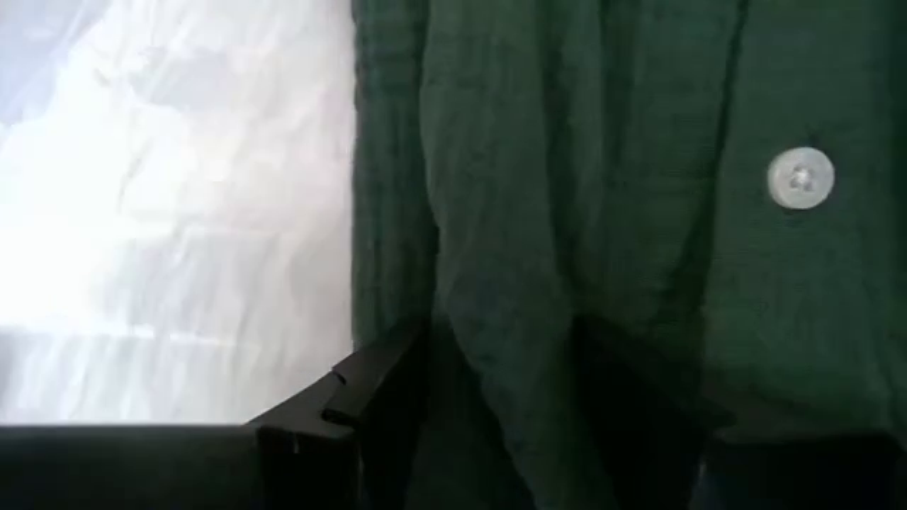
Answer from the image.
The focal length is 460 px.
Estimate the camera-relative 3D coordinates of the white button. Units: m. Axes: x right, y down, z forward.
(0.080, -0.020, 0.105)
